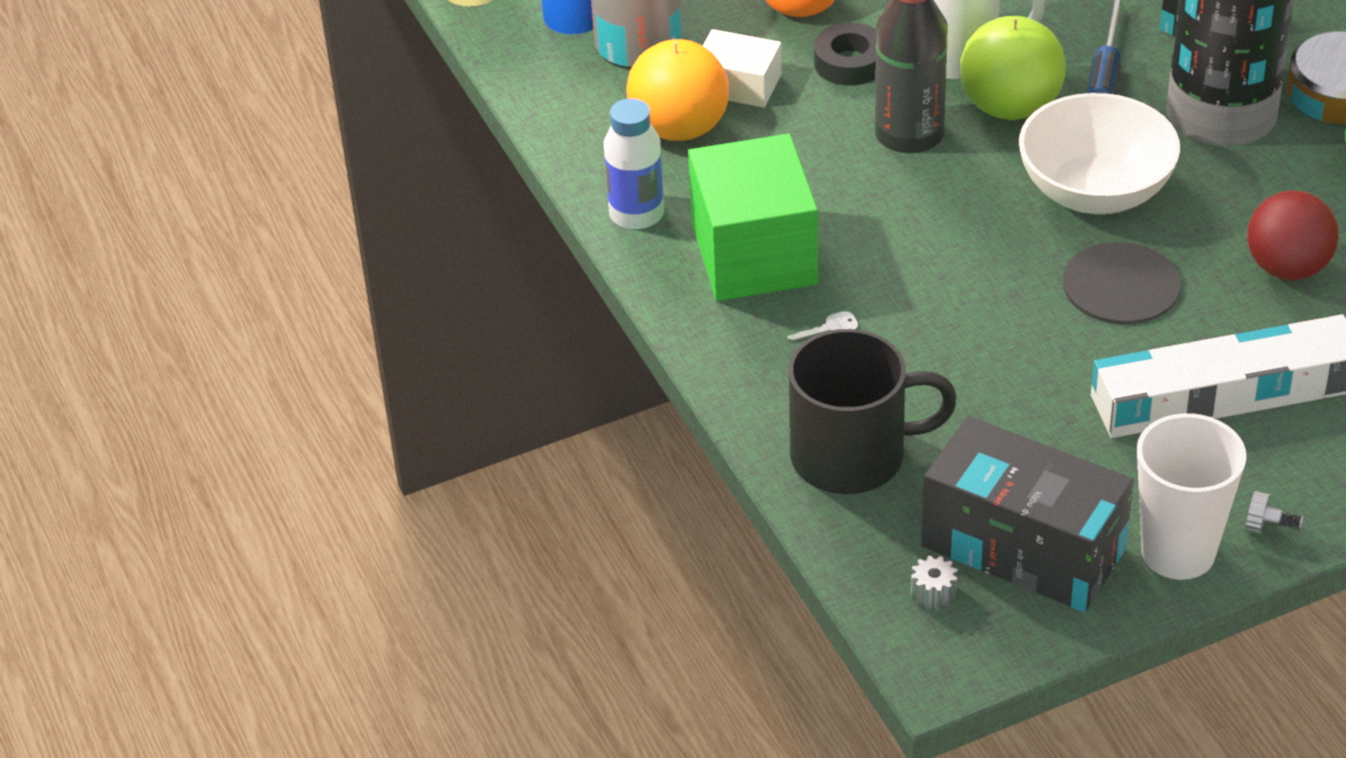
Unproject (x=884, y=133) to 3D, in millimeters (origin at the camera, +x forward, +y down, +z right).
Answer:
(2182, -195, 169)

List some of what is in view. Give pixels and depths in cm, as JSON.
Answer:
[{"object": "box", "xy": [1222, 375], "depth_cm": 194.2}, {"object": "key", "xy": [831, 323], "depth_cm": 204.4}]

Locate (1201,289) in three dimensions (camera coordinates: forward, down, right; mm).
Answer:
(2059, -68, 397)

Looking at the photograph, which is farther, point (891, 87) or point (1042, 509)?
point (891, 87)

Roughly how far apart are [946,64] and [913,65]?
0.040m

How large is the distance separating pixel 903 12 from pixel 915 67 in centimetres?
4.6

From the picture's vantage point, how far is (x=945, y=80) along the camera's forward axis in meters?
2.159

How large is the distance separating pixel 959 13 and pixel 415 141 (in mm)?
807

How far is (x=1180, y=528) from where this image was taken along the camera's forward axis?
1.813 meters

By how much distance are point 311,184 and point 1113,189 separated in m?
1.656

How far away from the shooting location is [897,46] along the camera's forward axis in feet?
6.935

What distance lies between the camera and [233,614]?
10.024 feet

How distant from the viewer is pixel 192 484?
3.200m

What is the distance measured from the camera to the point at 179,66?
12.349 feet

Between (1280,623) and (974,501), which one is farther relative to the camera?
(1280,623)

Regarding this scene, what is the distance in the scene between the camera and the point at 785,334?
204.3 cm

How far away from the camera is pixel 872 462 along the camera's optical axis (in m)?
1.907
